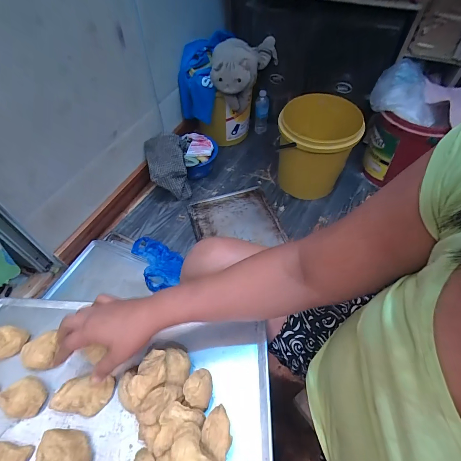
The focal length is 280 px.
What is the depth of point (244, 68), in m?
1.018
